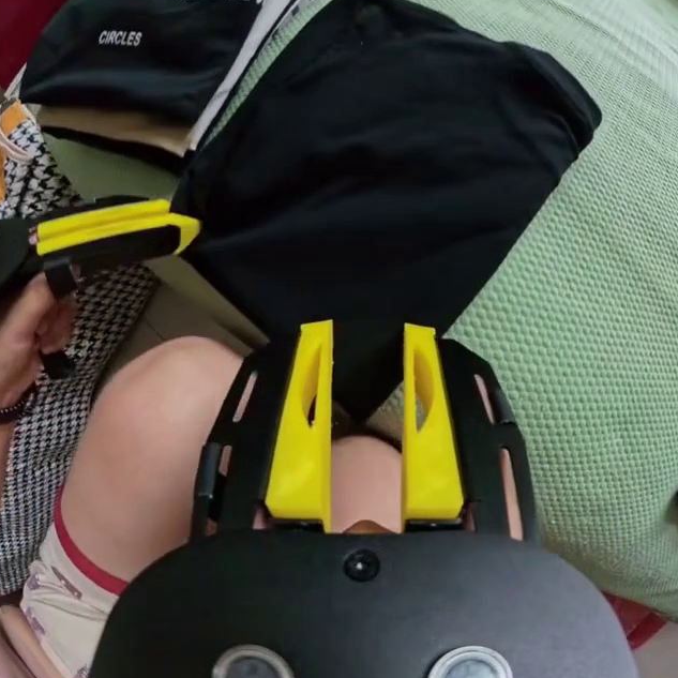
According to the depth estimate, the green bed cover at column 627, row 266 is 167 mm from the camera.
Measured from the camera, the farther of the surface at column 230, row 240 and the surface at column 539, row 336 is the surface at column 230, row 240.
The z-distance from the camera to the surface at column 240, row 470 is 69 mm.
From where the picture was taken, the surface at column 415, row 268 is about 193 mm away.
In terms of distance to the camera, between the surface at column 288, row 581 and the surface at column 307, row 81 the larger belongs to the surface at column 307, row 81.
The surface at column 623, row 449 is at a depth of 163 mm.
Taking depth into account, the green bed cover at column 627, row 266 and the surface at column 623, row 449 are 152 mm apart.
